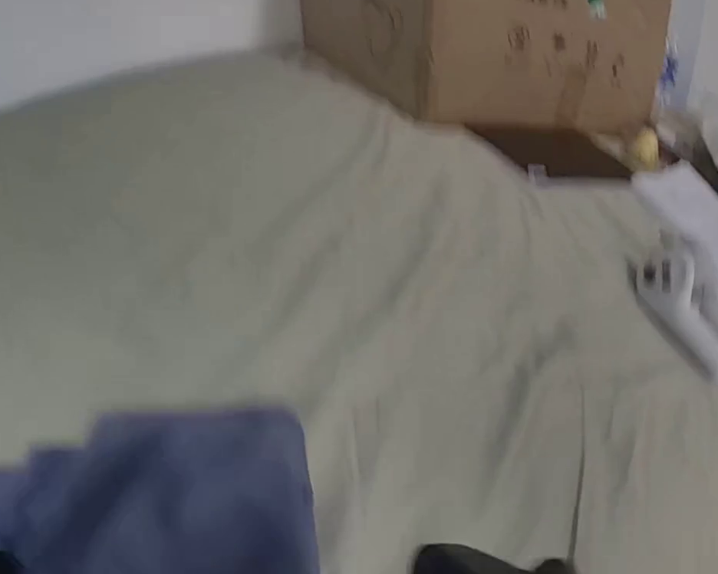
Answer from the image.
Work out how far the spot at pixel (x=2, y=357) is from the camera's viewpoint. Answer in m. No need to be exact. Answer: Approximately 0.25 m.
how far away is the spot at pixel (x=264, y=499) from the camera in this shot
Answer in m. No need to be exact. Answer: Approximately 0.21 m.
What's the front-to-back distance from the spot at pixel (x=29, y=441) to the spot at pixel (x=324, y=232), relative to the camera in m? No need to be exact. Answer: Approximately 0.18 m.
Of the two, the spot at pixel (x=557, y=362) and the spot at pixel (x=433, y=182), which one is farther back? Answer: The spot at pixel (x=433, y=182).
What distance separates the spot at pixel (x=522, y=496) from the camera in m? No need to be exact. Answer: Approximately 0.23 m.
